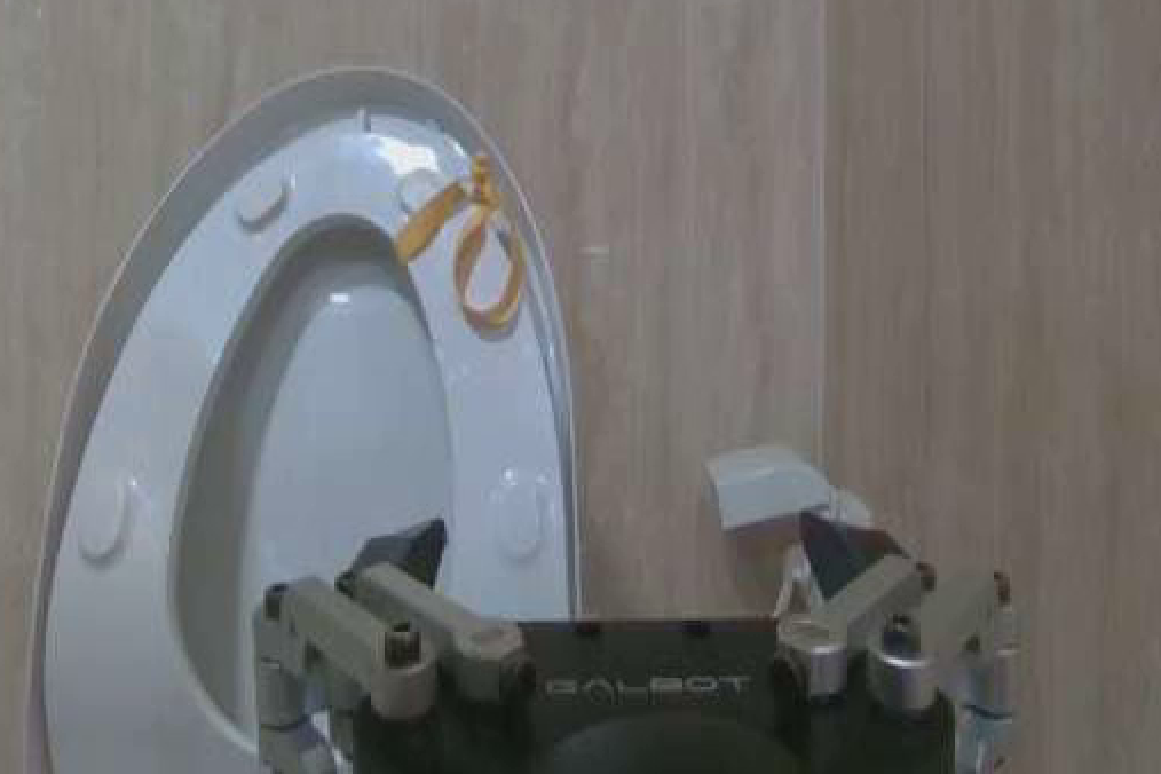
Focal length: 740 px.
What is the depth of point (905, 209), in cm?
65.0
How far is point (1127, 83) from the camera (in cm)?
37.4
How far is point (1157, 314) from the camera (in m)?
0.351
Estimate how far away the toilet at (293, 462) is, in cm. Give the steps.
True span ≈ 38.3 cm
Edge pixels: (58, 458), (573, 468)
Apparent span = √((573 − 58)² + (468 − 458)²) = 515 px
Depth = focal length × true span / apparent span = 740 × 38.3 / 515 = 55.0 cm
